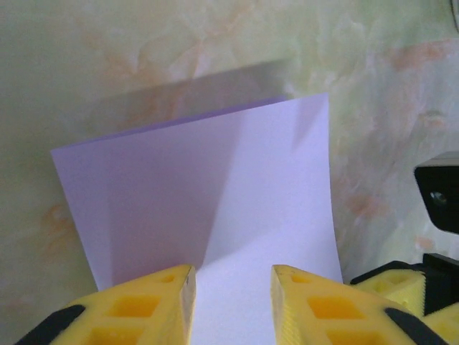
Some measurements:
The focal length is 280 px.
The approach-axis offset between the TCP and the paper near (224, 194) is 0.8 inches.
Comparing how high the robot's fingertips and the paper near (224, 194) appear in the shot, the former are lower.
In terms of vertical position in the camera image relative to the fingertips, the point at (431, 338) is further down.
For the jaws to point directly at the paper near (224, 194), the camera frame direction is up.
